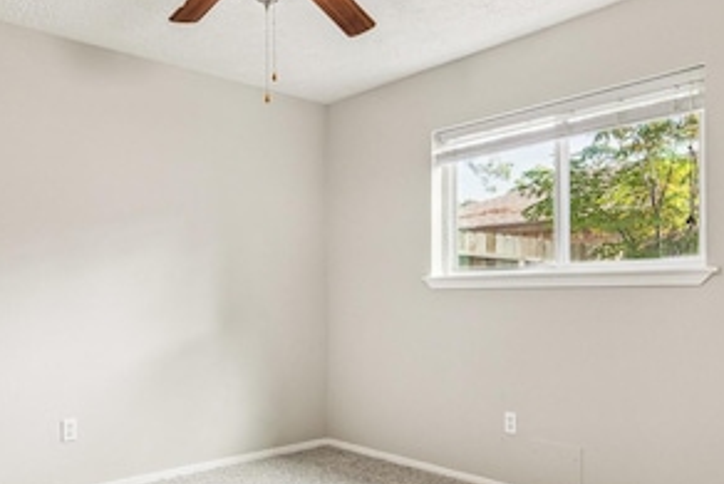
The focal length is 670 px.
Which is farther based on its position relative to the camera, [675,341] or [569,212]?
[569,212]

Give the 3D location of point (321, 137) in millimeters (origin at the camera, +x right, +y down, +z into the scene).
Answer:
(-281, -671, 4485)

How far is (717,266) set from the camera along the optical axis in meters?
2.65

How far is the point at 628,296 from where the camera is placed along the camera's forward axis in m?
2.92

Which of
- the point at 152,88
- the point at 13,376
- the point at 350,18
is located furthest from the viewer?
the point at 152,88

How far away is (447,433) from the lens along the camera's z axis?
143 inches

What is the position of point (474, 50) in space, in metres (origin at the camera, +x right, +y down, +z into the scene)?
(0.58, -0.98, 3.60)

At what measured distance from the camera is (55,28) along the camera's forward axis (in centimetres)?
326

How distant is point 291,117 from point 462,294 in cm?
163

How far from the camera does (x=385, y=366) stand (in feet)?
13.1

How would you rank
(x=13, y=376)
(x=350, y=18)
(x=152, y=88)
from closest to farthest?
1. (x=350, y=18)
2. (x=13, y=376)
3. (x=152, y=88)

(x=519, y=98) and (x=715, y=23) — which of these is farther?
(x=519, y=98)

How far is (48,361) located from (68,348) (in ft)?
0.37

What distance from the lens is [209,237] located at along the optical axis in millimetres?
3860

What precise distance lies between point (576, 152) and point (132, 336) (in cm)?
244

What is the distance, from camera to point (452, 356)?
3.63 metres

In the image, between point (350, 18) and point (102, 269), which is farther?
point (102, 269)

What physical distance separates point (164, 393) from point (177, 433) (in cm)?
24

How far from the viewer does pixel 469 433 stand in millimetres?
3506

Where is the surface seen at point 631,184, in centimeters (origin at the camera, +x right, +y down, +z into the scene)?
(121, -24, 308)

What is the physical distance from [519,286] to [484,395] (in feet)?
1.99

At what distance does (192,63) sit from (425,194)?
1484 mm

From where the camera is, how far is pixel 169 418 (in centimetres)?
359
